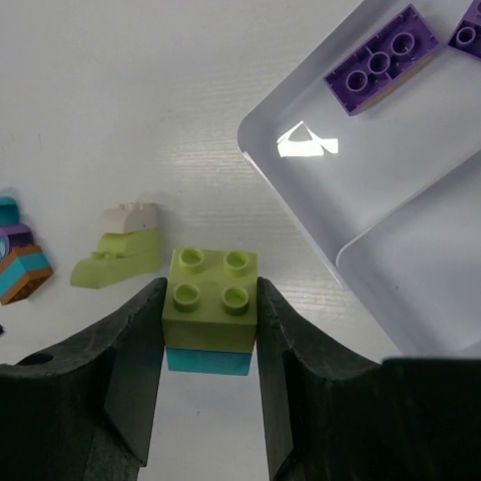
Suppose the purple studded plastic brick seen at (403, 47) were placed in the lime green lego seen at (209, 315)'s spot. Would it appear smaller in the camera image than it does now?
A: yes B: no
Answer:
B
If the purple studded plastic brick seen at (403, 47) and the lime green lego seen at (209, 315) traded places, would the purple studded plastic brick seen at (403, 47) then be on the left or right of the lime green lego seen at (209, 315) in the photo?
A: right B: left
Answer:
B
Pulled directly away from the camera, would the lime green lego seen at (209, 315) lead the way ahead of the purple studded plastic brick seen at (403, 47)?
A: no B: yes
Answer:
A
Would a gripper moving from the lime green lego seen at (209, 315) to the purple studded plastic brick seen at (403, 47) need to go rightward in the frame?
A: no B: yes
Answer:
B
